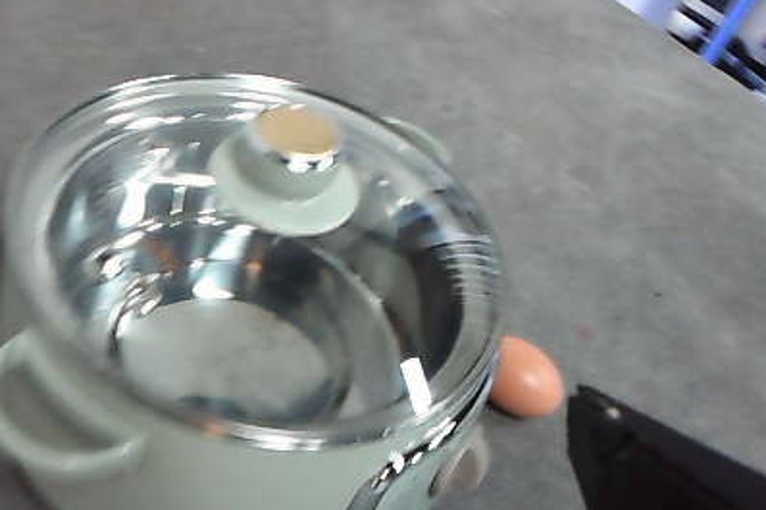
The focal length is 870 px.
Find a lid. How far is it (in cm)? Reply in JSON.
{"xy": [264, 256], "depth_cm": 52.6}
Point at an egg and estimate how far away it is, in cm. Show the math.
Location: (528, 387)
Opposite edges: (522, 417), (537, 347)
Size in pixels = sqrt((537 - 522)^2 + (417 - 347)^2) = 72 px
Real size: about 4.4 cm
Distance = focal length * real size / size in pixels = 870 * 4.4 / 72 = 53.2 cm
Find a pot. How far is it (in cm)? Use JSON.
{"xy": [237, 378], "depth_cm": 48.8}
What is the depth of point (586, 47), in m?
0.92
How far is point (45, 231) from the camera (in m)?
0.39
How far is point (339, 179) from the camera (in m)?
0.39
